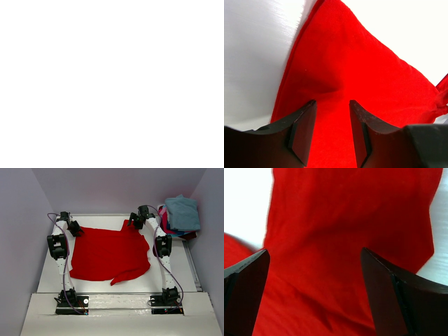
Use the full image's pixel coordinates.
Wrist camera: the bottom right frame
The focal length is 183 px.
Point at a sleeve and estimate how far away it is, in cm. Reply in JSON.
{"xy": [357, 185], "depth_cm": 14.2}
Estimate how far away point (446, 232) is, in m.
0.13
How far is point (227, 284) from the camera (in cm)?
8.3
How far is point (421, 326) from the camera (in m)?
0.06
